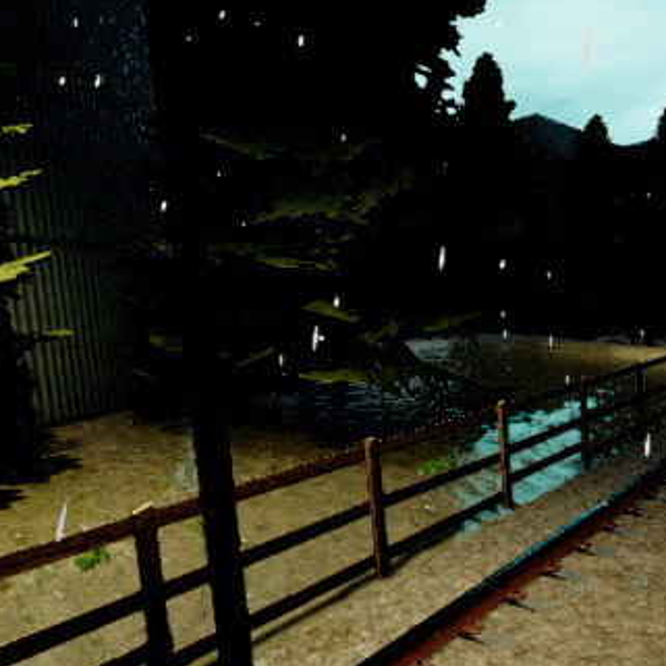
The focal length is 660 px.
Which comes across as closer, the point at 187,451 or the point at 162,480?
the point at 162,480

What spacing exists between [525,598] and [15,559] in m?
3.88

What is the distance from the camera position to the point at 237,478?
29.2 feet

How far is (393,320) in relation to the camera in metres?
11.0

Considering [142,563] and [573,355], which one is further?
[573,355]

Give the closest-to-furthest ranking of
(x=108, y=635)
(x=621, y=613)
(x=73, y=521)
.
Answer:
(x=621, y=613) < (x=108, y=635) < (x=73, y=521)

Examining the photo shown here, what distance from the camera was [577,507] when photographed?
7759 millimetres

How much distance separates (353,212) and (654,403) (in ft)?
27.8

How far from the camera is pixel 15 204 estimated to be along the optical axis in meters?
11.0

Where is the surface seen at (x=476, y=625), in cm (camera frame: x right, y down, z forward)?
(110, 225, 485)

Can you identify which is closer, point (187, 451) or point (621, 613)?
point (621, 613)

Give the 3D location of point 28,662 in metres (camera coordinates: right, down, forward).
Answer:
(-2.38, 2.60, 5.04)

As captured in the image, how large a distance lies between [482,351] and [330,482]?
14922 millimetres

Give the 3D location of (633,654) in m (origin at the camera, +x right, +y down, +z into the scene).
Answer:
(2.08, 2.24, 4.35)

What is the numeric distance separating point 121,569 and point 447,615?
328 cm

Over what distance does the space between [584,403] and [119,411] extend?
8239 mm

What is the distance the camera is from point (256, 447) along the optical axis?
1036cm

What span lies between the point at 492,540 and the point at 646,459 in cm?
413

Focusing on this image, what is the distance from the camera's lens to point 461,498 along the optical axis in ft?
27.7

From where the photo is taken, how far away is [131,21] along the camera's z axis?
587 inches

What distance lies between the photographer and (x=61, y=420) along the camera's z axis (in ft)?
37.0

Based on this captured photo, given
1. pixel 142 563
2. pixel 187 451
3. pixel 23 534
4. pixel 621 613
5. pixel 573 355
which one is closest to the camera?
pixel 142 563

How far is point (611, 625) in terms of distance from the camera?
479 centimetres
